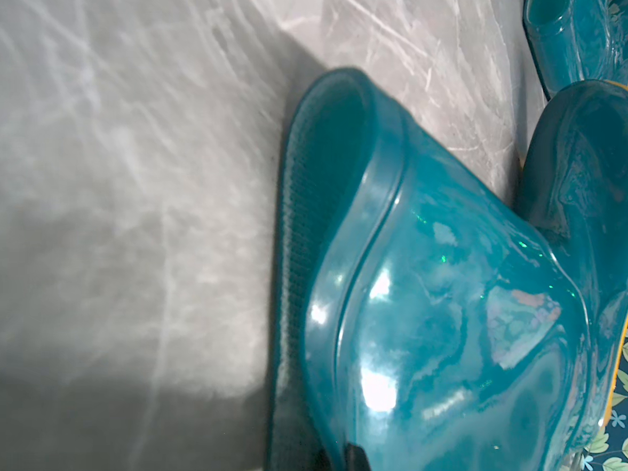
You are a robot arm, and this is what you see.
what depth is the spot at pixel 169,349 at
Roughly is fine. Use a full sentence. The distance between the lens and the spot at pixel 169,349 is 70mm.
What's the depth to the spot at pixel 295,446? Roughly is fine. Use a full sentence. The z-distance from the camera to the spot at pixel 295,446 is 87mm.
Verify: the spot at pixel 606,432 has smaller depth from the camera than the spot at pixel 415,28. Nope
